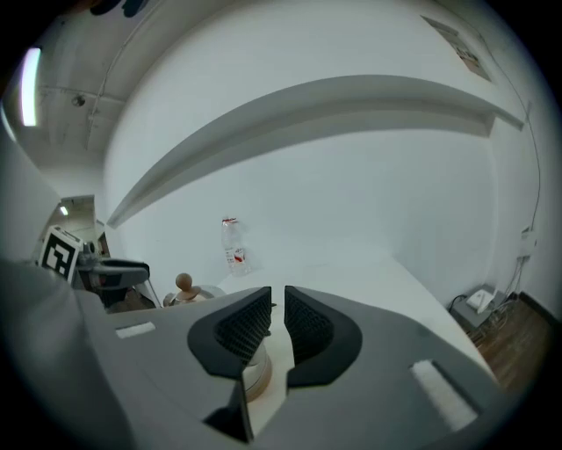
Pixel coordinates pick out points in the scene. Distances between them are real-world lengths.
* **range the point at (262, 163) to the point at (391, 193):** 577 mm.
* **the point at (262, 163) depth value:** 578 mm.
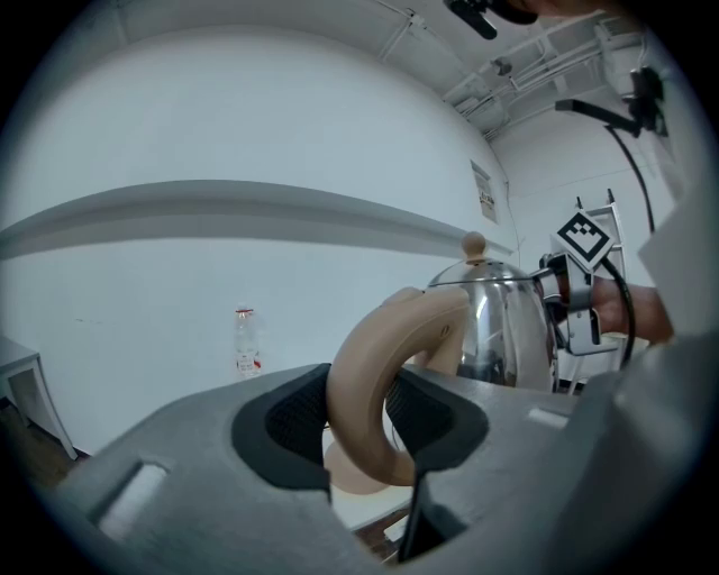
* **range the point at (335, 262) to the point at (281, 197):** 351 mm.
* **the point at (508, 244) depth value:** 1402 mm.
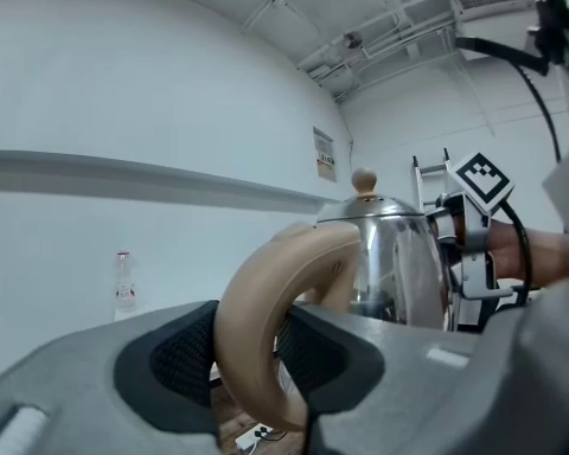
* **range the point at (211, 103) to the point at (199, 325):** 1203 mm.
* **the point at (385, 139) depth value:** 2124 mm.
